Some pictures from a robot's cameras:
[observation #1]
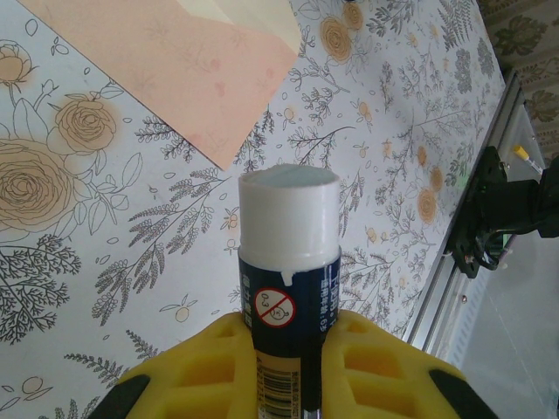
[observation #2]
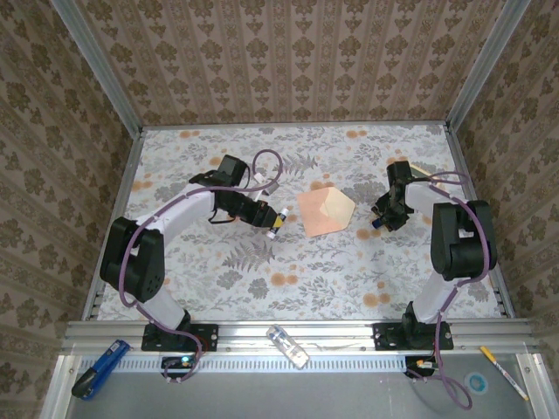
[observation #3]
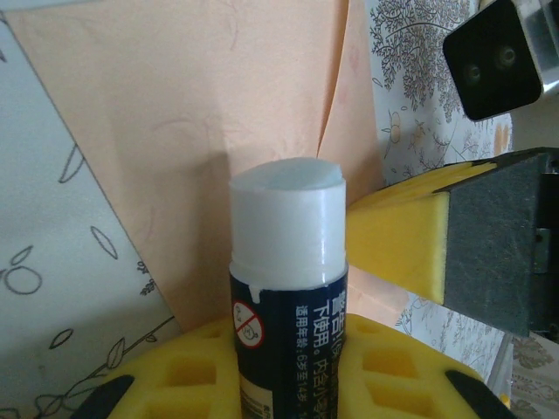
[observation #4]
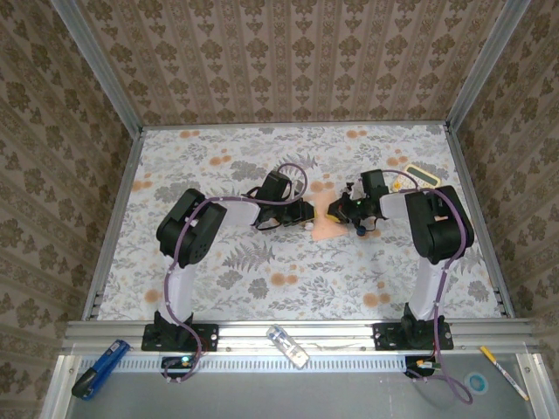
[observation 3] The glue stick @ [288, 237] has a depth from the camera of 2.3in.
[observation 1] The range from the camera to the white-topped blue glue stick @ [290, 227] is 2.8in.
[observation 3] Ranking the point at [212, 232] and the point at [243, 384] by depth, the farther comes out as the point at [212, 232].
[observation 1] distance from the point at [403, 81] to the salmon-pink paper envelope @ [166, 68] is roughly 10.4in
